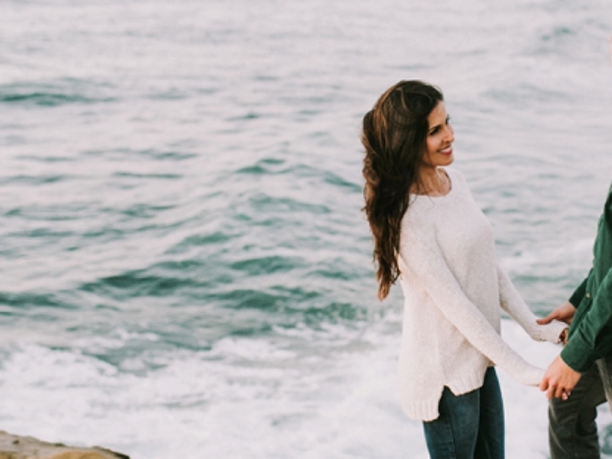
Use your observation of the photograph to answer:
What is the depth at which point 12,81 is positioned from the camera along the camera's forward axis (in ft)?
67.0

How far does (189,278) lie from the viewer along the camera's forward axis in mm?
9451

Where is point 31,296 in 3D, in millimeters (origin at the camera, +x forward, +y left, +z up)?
(9010, 2669, -658)

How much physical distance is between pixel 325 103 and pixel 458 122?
330 centimetres

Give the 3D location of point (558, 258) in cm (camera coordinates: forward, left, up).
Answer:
(958, -284, -32)

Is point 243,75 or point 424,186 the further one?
point 243,75

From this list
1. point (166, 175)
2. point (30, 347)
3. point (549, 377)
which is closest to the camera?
point (549, 377)

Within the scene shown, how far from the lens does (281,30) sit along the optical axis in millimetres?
31420

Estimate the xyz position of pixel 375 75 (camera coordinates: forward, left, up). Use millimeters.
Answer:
(21636, -1752, 3818)

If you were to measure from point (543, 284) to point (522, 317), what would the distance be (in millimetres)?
5930

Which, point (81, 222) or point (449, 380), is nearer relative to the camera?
point (449, 380)

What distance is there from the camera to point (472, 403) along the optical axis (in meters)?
2.97

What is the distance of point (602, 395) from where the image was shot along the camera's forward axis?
295 cm

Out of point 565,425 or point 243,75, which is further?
point 243,75

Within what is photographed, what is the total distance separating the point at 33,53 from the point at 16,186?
13.3 meters

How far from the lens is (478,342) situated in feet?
9.35

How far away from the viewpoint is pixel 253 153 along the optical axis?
47.2 ft

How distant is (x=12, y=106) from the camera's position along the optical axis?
1822cm

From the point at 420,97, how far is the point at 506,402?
14.0 ft

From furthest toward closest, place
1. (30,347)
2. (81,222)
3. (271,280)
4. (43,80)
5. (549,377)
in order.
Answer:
(43,80)
(81,222)
(271,280)
(30,347)
(549,377)

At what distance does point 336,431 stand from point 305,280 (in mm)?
3275

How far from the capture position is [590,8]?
37.2m

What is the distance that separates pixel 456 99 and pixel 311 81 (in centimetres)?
408
